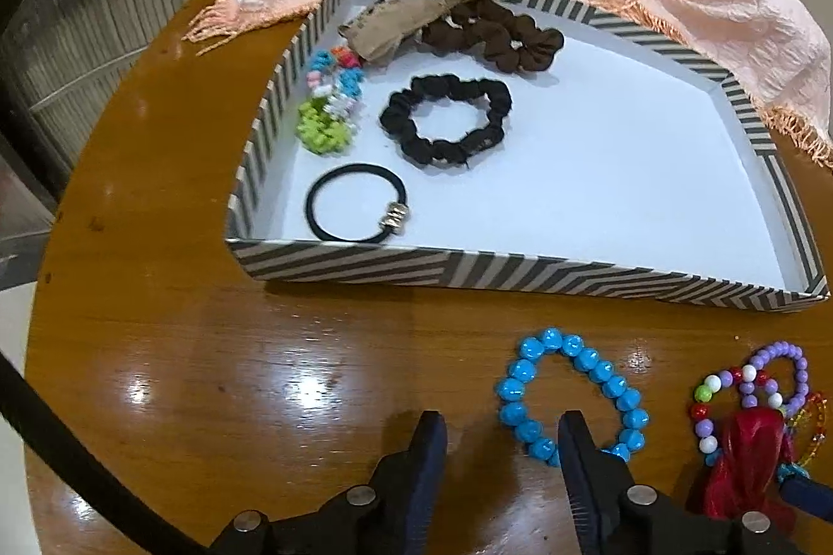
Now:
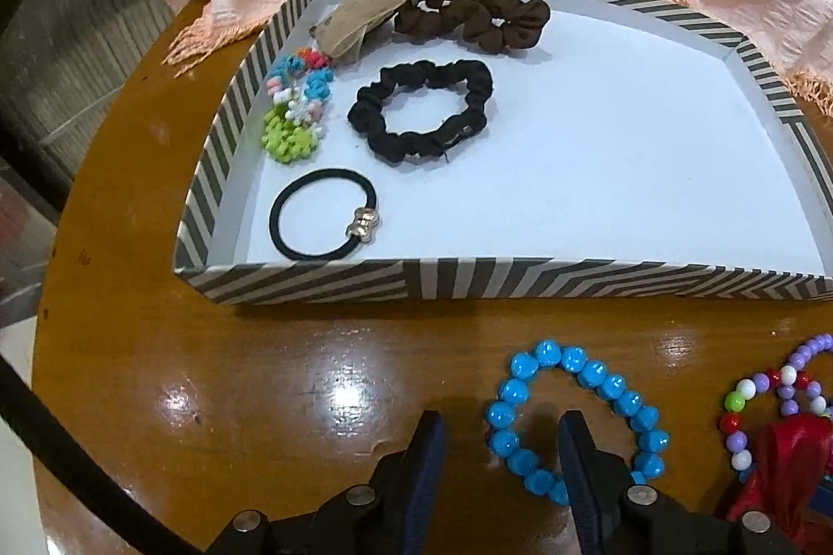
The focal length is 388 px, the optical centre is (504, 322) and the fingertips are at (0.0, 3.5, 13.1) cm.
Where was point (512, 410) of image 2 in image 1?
[522, 386]
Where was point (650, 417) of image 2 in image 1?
[633, 398]
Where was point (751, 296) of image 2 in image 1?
[720, 304]
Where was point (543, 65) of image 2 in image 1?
[552, 88]
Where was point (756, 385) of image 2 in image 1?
[722, 380]
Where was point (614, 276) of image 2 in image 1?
[612, 278]
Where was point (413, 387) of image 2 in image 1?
[433, 365]
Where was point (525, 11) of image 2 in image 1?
[543, 39]
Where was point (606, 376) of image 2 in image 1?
[598, 362]
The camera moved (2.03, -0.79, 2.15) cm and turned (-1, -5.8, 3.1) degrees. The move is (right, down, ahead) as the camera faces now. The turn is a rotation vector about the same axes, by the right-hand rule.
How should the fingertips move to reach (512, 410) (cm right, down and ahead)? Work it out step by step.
Same point in image 1: (522, 386)
Lens distortion: small
With the camera's turn undone = (522, 386) rotated by (1, 5.8, -3.1) degrees = (565, 378)
Shift in x = 565 - 512 = 53 px
Pixels from centre = 565 - 504 = 61 px
Depth = (focal length * move right - pixels from centre * move ahead) / shift = (388 * 2.03 - 61 * 2.15) / 53 = (787.64 - 131.15) / 53 = 656.49 / 53 = 12.4 cm
Right of the camera = (x - centre x) * depth / focal length = (512 - 504) * 12.4 / 388 = 0.3 cm
Down from the camera = (y - centre y) * depth / focal length = (410 - 322) * 12.4 / 388 = 2.8 cm
Offset = (right, down, depth) - fingertips = (0.3, 2.8, 12.4) - (0.0, 3.5, 13.1) = (0.3, -0.7, -0.7) cm
Is that point where the fingertips would close? yes
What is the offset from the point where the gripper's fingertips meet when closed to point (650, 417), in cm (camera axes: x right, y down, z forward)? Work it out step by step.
Same point in image 1: (633, 398)
Lens distortion: small
With the camera's turn undone = (633, 398) rotated by (1, 5.8, -3.1) degrees = (682, 386)
Shift in x = 682 - 650 = 32 px
Pixels from centre = 682 - 504 = 178 px
Depth = (focal length * move right - pixels from centre * move ahead) / shift = (388 * 2.03 - 178 * 2.15) / 32 = (787.64 - 382.7) / 32 = 404.94 / 32 = 12.7 cm
Right of the camera: about 5.1 cm
Down from the camera: about 3.3 cm
Offset = (right, down, depth) - fingertips = (5.1, 3.3, 12.7) - (0.0, 3.5, 13.1) = (5.1, -0.2, -0.4) cm
Is that point where the fingertips would close? no
